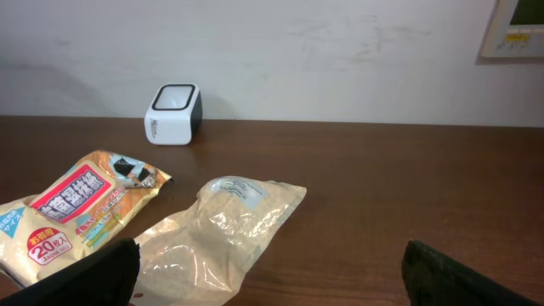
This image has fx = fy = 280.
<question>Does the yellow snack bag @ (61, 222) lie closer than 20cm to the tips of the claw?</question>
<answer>no</answer>
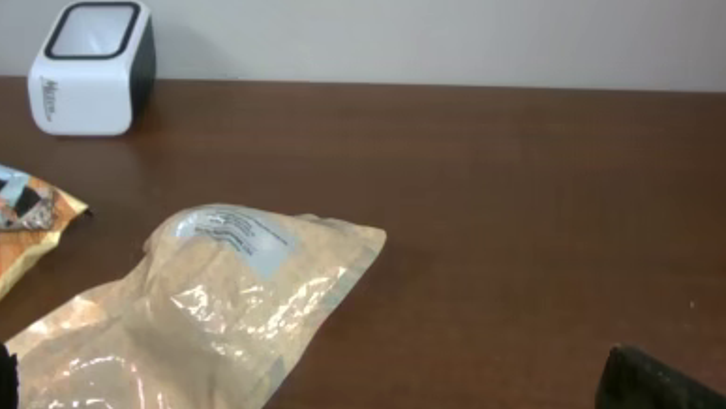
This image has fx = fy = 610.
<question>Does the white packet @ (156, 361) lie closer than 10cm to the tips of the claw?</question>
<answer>no</answer>
